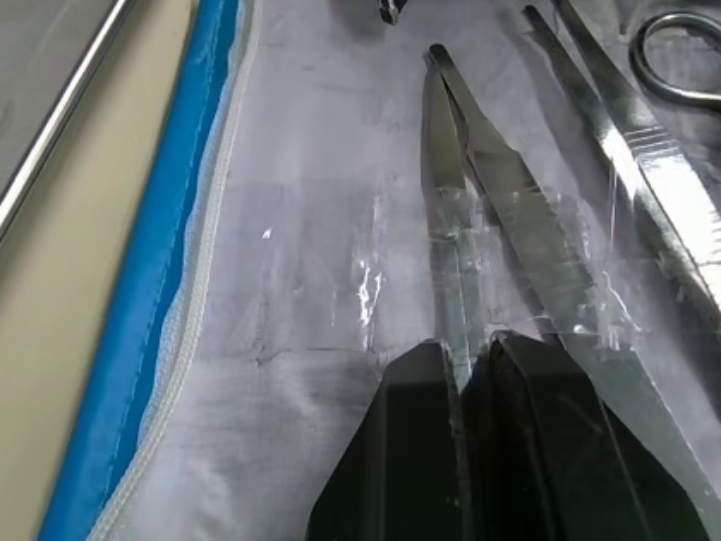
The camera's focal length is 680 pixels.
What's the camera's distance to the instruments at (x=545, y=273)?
About 11.1 centimetres from the camera.

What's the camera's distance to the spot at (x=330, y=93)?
About 14.2 centimetres from the camera.

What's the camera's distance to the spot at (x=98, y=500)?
About 10.0 centimetres from the camera.

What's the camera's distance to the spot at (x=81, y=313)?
About 12.7 centimetres from the camera.

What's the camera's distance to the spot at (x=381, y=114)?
About 13.8 centimetres from the camera.

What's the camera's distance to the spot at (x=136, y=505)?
About 9.6 centimetres from the camera.

